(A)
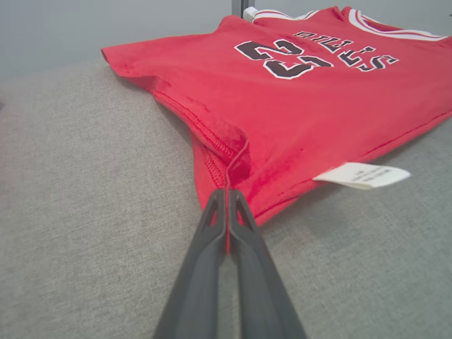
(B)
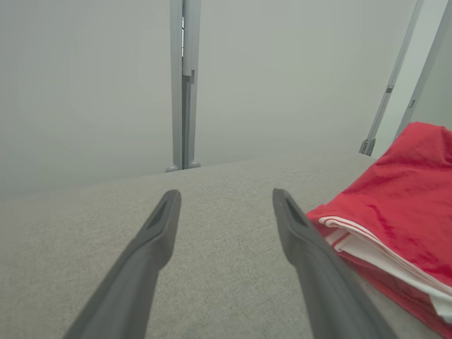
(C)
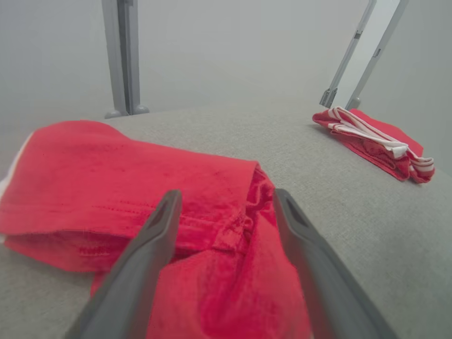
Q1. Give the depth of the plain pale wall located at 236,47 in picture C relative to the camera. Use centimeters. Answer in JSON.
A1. {"value_cm": 70.4}

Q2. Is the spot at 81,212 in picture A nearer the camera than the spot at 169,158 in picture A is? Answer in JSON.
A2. {"value": true}

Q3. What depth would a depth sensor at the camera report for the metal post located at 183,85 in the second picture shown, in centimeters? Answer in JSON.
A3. {"value_cm": 63.3}

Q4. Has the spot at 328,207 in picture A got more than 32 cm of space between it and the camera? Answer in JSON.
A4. {"value": false}

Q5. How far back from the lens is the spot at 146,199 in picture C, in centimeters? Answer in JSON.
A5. {"value_cm": 13.1}

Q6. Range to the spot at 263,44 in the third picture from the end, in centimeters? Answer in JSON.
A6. {"value_cm": 28.5}

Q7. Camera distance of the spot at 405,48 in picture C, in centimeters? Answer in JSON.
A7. {"value_cm": 80.9}

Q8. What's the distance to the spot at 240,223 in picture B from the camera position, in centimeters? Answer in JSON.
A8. {"value_cm": 25.9}

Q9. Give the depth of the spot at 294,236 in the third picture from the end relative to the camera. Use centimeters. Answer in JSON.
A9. {"value_cm": 13.9}

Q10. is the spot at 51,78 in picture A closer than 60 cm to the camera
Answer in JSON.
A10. {"value": true}

